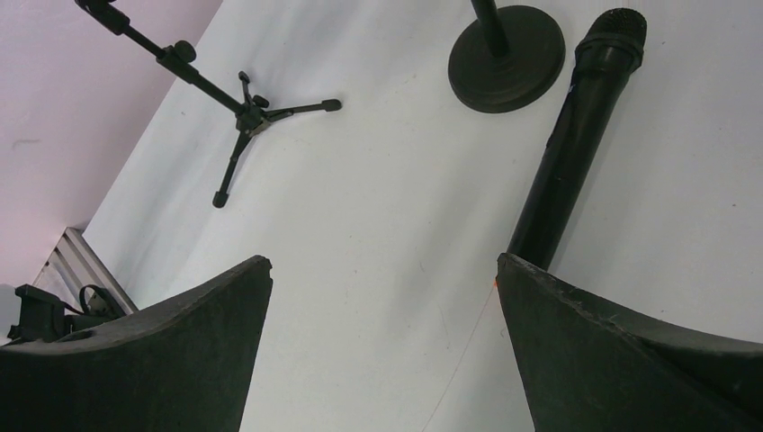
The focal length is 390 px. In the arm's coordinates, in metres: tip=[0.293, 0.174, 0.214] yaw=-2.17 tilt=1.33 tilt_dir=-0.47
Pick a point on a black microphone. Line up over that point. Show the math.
Black microphone: at (610, 49)
Spot straight below the gripper: (498, 325)
Offset right in the image ≈ 0.119 m
Offset up in the image ≈ 0.191 m
Image right, in the arm's axes = (cos(yaw), sin(yaw)) = (cos(-2.17), sin(-2.17)) = (-0.564, -0.826)
Image up, in the arm's axes = (-sin(yaw), cos(yaw)) = (0.826, -0.564)
Move = offset right · image right + offset up · image up = 0.119 · (-0.564, -0.826) + 0.191 · (0.826, -0.564) = (0.091, -0.206) m
Target = tip + move = (0.293, 0.174) + (0.091, -0.206) = (0.384, -0.032) m
Distance to move = √(0.091² + (-0.206)²) = 0.225 m
Already lined up (within 0.02 m)? 0.225 ≥ 0.02, so no
